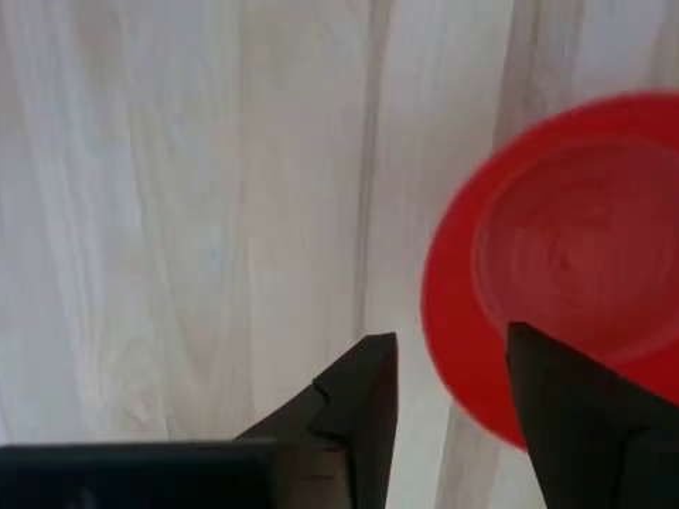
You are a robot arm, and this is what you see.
remaining gripper advance to the glossy round red bowl at (627, 269)?
A. 56mm B. 111mm C. 28mm D. 222mm
=> A
Follow the gripper's pointing line: does it get within 28mm of the glossy round red bowl at (627, 269)?
A. No B. Yes
=> A
